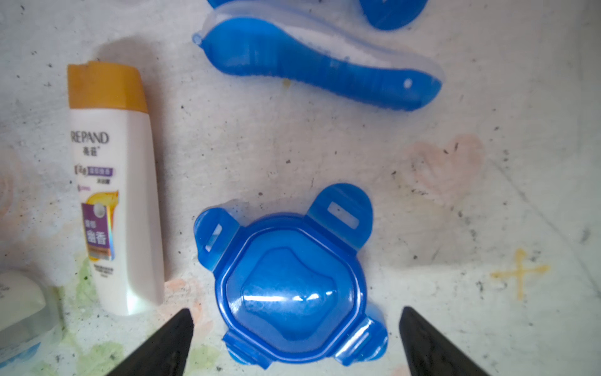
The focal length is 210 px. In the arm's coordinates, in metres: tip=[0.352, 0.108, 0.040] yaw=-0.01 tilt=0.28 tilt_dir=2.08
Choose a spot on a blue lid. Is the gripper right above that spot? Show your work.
Blue lid: pixel (290, 279)
Spot straight below the gripper: (302, 284)
Error right in the picture ≈ -0.007 m
Error up in the picture ≈ 0.002 m
Picture right, in the arm's axes = (cos(yaw), sin(yaw)) = (cos(-0.01), sin(-0.01)) = (1.000, -0.010)
Picture up, in the arm's axes = (-sin(yaw), cos(yaw)) = (0.010, 1.000)
Move = error right × picture right + error up × picture up = -0.007 × (1.000, -0.010) + 0.002 × (0.010, 1.000) = (-0.007, 0.002) m
Goal = tip + move = (0.352, 0.108) + (-0.007, 0.002) = (0.345, 0.110) m
Distance to move = √((-0.007)² + 0.002²) = 0.007 m
Lined up (within 0.02 m)? 0.007 < 0.02, so yes
